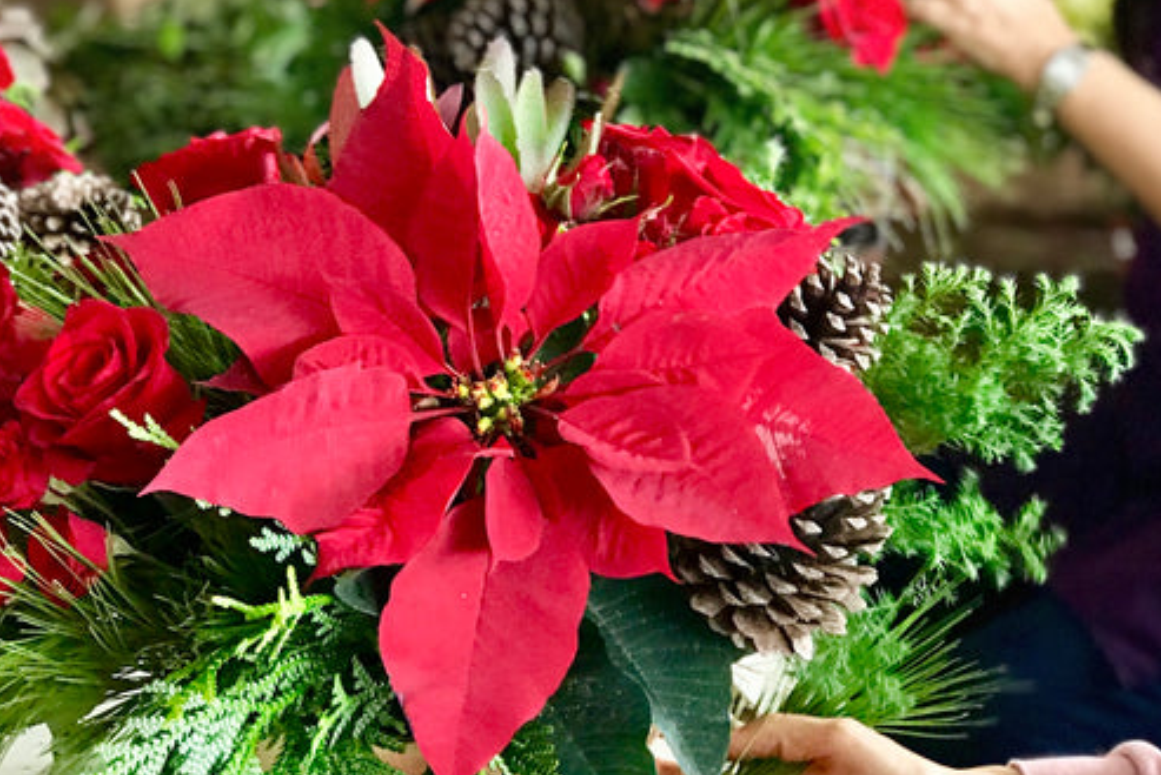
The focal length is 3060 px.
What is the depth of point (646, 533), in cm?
100.4
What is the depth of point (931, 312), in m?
1.097
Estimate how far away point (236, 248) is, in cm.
102.1
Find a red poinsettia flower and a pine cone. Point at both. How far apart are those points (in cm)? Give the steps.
Red poinsettia flower: at (498, 403), depth ≈ 103.1 cm
Pine cone: at (787, 575), depth ≈ 102.9 cm
Difference in the image plane ≈ 11.3 cm
Depth difference = 103.1 - 102.9 = 0.2 cm
Distance = √(difference in the image plane² + depth difference²) = √(11.3² + 0.2²) = 11.3 cm
